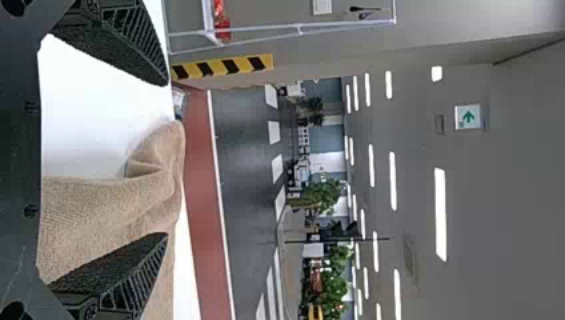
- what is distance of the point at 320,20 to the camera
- approximately 192.9 centimeters
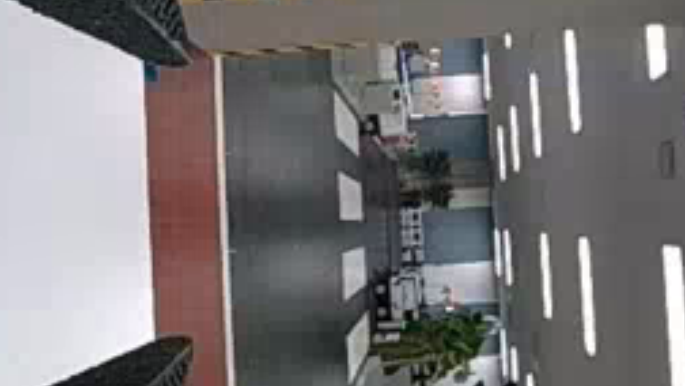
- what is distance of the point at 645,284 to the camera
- approximately 432.6 centimeters
